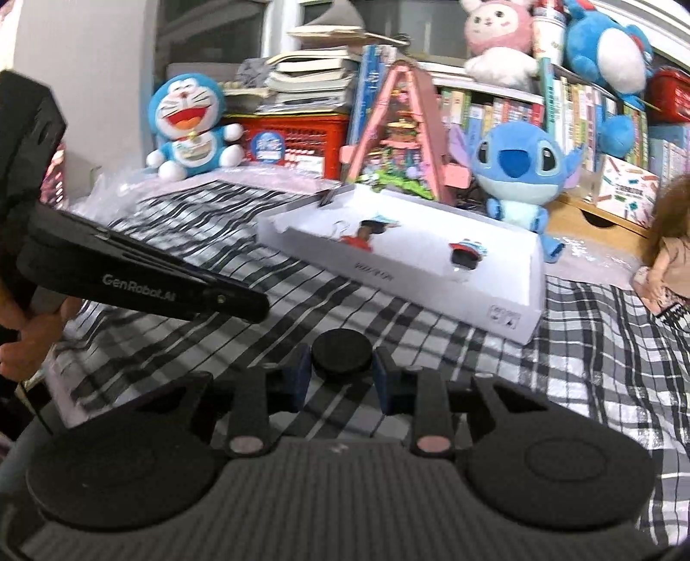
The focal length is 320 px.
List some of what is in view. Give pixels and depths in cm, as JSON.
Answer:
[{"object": "flat black disc", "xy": [342, 355], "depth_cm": 14.5}]

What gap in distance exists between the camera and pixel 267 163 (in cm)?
68.2

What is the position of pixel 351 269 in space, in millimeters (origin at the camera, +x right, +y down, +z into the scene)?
(9, -5, 296)

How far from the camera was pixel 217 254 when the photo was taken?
320mm

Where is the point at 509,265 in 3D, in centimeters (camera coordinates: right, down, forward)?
(20.7, -1.2, 35.7)

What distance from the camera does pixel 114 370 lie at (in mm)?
176

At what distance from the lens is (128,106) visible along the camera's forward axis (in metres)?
0.51

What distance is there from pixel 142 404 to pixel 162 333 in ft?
0.58

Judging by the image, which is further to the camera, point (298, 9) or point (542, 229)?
point (298, 9)

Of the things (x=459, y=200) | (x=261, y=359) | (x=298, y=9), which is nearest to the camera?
(x=261, y=359)

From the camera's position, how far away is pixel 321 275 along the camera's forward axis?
305mm

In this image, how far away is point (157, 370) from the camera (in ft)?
0.61

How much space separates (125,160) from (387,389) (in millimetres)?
729

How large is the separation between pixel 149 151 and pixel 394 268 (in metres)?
0.65

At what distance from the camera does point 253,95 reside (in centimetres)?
60.9

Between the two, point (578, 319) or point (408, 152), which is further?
point (408, 152)

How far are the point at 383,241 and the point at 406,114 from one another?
220 millimetres

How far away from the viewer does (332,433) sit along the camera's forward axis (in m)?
0.16
